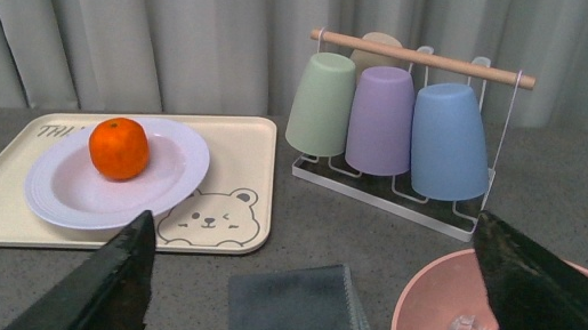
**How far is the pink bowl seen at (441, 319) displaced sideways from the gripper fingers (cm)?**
13.0 cm to the right

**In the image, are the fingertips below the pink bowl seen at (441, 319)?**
No

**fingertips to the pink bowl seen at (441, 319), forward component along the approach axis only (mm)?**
About 159 mm

